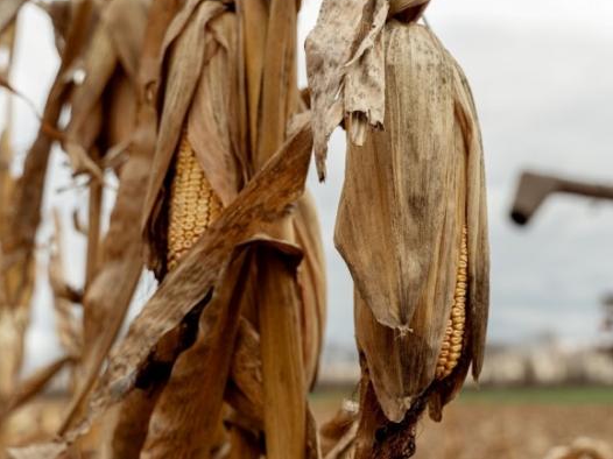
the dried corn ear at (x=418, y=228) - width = 0.08 m
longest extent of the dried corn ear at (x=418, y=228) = 0.22 m
